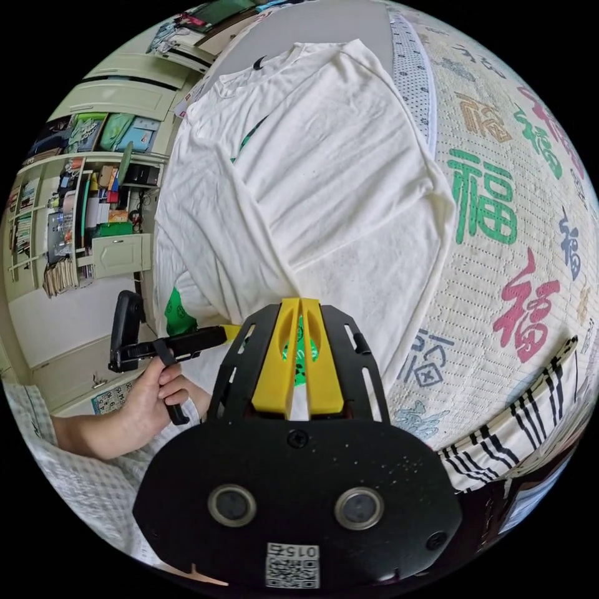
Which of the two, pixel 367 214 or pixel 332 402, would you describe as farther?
pixel 367 214

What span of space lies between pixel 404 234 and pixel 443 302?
0.266 ft

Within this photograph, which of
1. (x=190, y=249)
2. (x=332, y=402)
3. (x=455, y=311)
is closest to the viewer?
(x=332, y=402)

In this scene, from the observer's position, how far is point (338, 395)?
0.203 ft

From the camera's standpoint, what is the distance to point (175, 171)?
0.27 m

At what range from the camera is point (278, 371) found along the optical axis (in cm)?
7.1

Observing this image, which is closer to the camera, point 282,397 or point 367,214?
point 282,397

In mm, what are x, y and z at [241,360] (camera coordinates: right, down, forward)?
(-27, 25, 75)

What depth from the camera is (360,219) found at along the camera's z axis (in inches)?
6.21

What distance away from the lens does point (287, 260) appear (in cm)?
17.6

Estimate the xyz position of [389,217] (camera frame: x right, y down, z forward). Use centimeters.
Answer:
(8.5, -8.5, 14.7)

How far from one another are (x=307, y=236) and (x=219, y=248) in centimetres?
11.9

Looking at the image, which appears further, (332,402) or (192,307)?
(192,307)

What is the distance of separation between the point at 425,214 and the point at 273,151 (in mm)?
194

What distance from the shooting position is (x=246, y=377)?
68 millimetres

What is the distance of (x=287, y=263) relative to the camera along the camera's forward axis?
0.573 feet

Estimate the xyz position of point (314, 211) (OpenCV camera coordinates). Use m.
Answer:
(0.013, -0.101, 0.175)

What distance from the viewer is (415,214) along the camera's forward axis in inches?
5.38

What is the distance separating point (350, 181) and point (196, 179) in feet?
0.94

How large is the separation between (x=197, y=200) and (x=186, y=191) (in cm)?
5.7

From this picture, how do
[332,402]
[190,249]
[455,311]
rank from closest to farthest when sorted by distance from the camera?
[332,402] → [455,311] → [190,249]

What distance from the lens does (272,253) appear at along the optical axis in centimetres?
17.9

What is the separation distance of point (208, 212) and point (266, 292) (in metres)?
0.19
